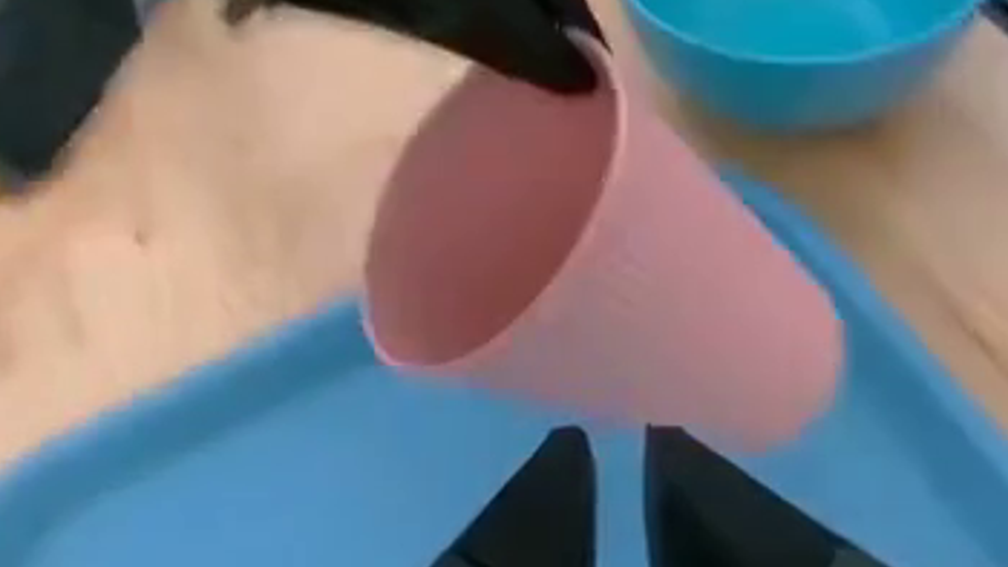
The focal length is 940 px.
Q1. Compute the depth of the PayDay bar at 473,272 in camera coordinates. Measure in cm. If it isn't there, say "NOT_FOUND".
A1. NOT_FOUND

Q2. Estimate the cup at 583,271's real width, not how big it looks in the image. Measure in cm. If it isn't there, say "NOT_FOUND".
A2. 6.5

